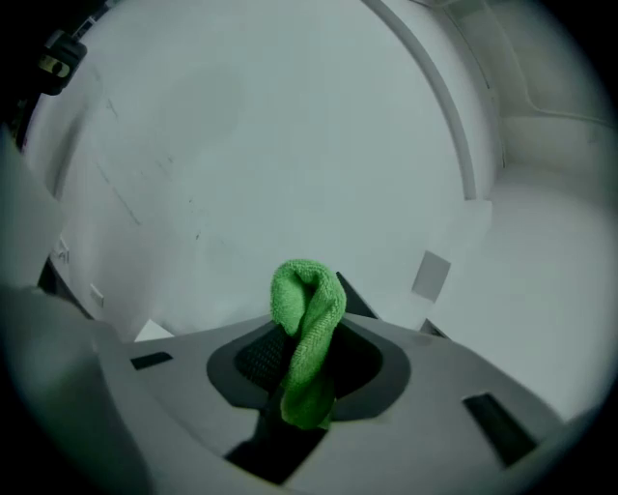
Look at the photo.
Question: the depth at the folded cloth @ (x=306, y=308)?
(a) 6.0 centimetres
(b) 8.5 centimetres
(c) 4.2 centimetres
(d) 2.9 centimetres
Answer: (b) 8.5 centimetres

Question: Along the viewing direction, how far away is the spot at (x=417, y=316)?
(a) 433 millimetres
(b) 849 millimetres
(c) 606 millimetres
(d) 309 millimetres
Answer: (c) 606 millimetres

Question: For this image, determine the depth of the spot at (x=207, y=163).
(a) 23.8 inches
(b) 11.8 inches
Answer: (b) 11.8 inches

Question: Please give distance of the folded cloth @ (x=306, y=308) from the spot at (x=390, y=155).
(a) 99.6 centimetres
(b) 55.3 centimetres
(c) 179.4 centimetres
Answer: (b) 55.3 centimetres

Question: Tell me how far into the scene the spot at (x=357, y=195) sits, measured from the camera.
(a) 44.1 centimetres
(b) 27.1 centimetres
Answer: (a) 44.1 centimetres

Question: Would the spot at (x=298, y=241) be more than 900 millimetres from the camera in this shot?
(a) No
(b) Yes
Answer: (a) No

